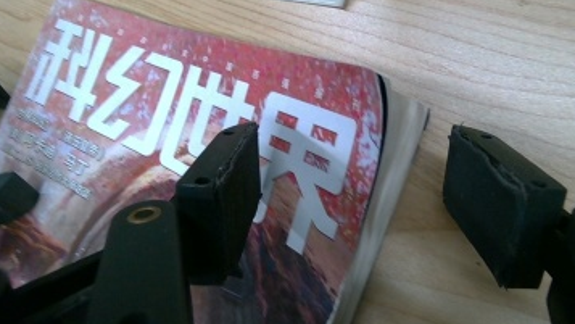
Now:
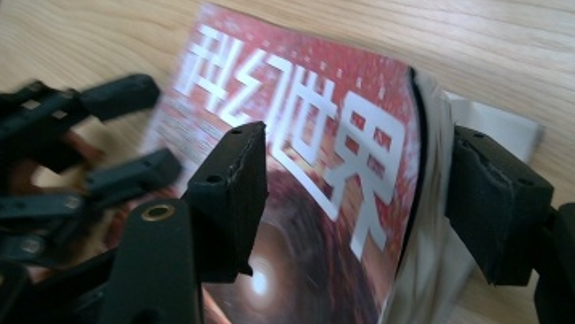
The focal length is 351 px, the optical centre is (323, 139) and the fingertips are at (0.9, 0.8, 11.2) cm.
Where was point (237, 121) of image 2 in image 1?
[111, 129]
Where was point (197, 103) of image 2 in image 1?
[57, 112]
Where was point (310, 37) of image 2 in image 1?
[207, 36]
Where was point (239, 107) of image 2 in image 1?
[112, 113]
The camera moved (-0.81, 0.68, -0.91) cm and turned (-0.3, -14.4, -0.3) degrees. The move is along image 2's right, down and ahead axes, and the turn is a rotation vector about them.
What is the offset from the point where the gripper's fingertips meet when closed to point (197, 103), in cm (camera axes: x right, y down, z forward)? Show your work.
In image 1: (57, 112)
Lens distortion: small, but the parallax is too slight for a reliable depth
Depth by eye ≈ 19.1 cm
Right of the camera = (x - centre x) · depth / focal length = (197 - 323) · 19.1 / 351 = -6.9 cm
Down from the camera = (y - centre y) · depth / focal length = (103 - 139) · 19.1 / 351 = -2.0 cm
Offset = (right, down, depth) - fingertips = (-6.9, -2.0, 19.1) - (0.9, 0.8, 11.2) = (-7.8, -2.8, 7.9) cm
Between the fingers? no
